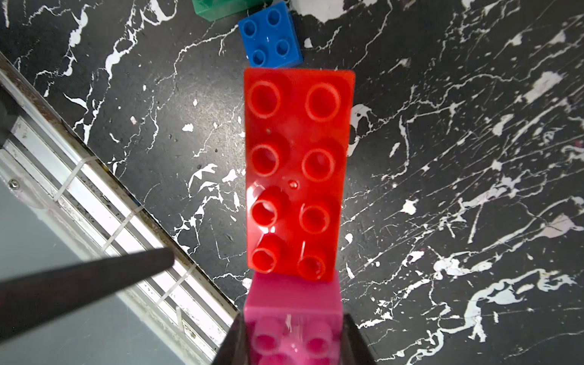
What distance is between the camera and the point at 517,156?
0.548 ft

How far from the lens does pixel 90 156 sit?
0.783ft

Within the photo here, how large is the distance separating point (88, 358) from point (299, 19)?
41.9 centimetres

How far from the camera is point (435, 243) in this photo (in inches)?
7.70

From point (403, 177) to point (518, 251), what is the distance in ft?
0.329

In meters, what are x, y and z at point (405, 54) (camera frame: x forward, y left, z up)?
(0.163, -0.074, 0.078)

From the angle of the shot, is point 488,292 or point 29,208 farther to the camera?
point 29,208

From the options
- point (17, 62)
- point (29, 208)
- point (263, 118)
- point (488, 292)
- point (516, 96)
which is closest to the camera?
point (263, 118)

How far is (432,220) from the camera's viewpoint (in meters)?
0.191

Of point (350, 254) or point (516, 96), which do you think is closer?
point (516, 96)

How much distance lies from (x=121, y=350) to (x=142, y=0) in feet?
1.114

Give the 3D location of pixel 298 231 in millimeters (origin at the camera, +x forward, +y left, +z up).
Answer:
(83, -2, -15)

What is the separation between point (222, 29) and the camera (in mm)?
181

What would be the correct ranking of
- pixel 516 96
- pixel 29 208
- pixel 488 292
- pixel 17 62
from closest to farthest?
pixel 516 96
pixel 488 292
pixel 17 62
pixel 29 208

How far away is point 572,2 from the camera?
14.0 centimetres

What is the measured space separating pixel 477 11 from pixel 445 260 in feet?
0.528

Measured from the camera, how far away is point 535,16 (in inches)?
5.69

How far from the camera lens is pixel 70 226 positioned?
0.260 meters

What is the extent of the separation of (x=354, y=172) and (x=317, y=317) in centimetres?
12.9

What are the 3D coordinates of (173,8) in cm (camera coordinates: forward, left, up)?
(18.3, 8.4, 11.5)

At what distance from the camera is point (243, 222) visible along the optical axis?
22.3cm

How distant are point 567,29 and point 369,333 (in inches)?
9.73

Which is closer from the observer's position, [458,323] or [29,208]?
[458,323]
